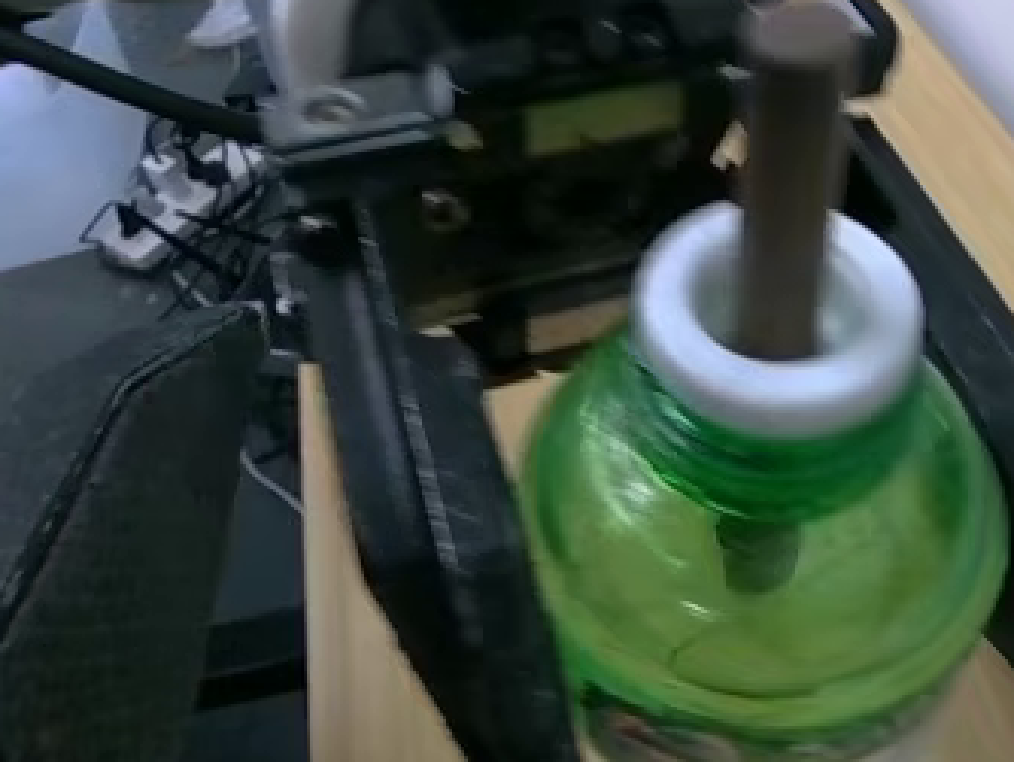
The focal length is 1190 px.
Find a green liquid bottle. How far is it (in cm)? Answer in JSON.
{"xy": [766, 535], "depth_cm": 10.0}
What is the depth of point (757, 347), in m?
0.094
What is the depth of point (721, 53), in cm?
13.4
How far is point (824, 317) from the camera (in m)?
0.097
